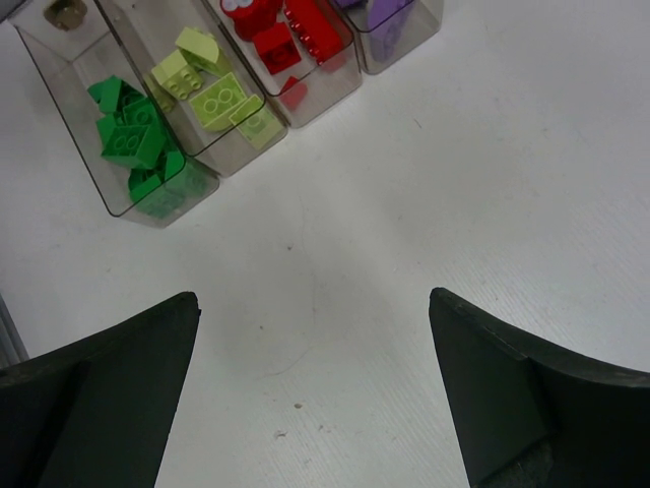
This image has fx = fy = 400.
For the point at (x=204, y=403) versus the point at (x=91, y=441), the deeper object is the point at (x=204, y=403).
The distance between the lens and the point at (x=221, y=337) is 34.6cm.
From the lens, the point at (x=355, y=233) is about 33.3cm away.
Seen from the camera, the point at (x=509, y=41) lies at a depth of 32.6cm.
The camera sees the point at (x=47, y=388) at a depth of 7.0cm.
